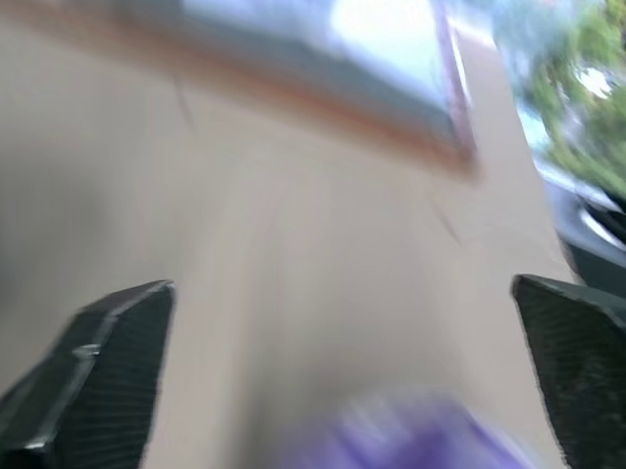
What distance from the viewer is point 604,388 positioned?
75 mm

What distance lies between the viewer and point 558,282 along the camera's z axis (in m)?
0.095

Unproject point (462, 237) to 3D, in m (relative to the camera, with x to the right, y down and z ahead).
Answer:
(0.078, 0.001, 0.271)

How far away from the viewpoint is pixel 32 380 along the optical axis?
2.47 inches

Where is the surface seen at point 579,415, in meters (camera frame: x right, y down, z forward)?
(0.042, 0.029, 0.081)

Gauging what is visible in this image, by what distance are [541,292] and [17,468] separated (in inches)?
3.41

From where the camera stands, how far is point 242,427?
165 millimetres

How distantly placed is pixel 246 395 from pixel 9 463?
121 mm

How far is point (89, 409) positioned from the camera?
64mm

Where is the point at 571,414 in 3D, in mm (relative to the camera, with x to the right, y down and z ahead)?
(42, 29, 83)

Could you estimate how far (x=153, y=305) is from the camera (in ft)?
0.291

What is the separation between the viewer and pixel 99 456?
6.6cm

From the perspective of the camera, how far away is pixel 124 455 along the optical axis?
7.4 cm

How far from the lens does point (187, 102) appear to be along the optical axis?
0.942 feet
